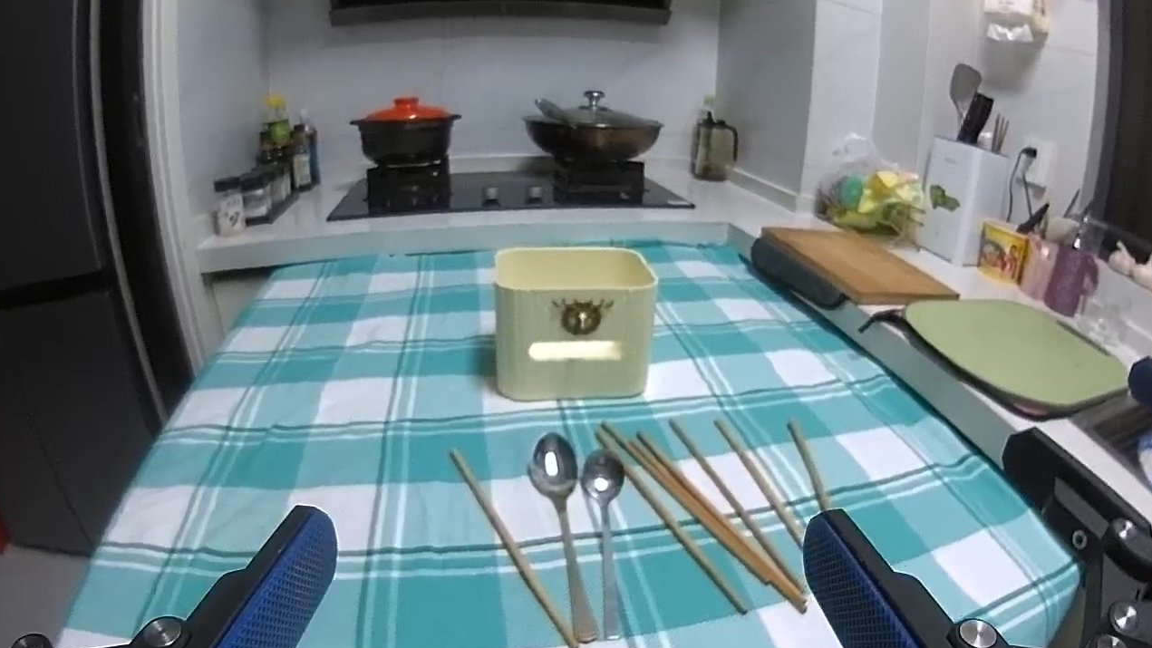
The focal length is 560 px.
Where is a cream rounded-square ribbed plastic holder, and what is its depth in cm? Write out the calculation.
Pixel: (573, 312)
Edge pixels: (496, 324), (652, 324)
Apparent size = 652 - 496 = 156 px
Actual size ≈ 15.3 cm
Distance from the camera = focal length · actual size / apparent size = 560 · 15.3 / 156 = 54.9 cm
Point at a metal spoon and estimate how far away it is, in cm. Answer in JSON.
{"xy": [553, 463], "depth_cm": 45.9}
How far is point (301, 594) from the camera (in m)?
0.093
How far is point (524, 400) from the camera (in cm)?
57.3
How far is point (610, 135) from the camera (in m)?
1.109
